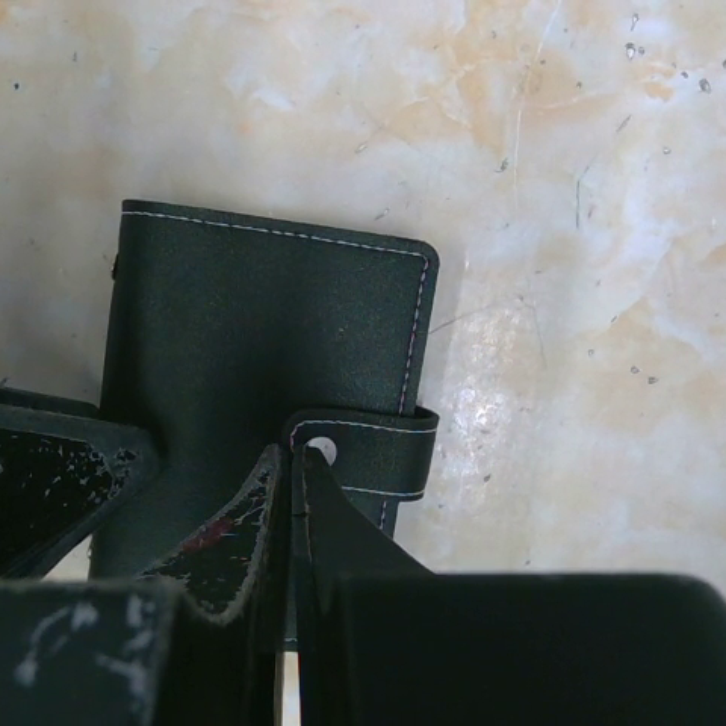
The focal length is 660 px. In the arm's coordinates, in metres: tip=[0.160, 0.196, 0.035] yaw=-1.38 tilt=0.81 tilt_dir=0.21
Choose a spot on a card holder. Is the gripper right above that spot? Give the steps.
Card holder: pixel (262, 335)
Where the gripper would land: (300, 438)
Gap right in the image ~ -0.009 m
Gap up in the image ~ 0.028 m
Image right, in the arm's axes = (cos(yaw), sin(yaw)) = (cos(-1.38), sin(-1.38)) = (0.190, -0.982)
Image up, in the arm's axes = (-sin(yaw), cos(yaw)) = (0.982, 0.190)
Move = gap right * image right + gap up * image up = -0.009 * (0.190, -0.982) + 0.028 * (0.982, 0.190) = (0.026, 0.014) m
Goal = tip + move = (0.160, 0.196) + (0.026, 0.014) = (0.186, 0.210) m
Distance to move = sqrt(0.026**2 + 0.014**2) = 0.030 m
Lined up (within 0.02 m)? 0.030 >= 0.02, so no
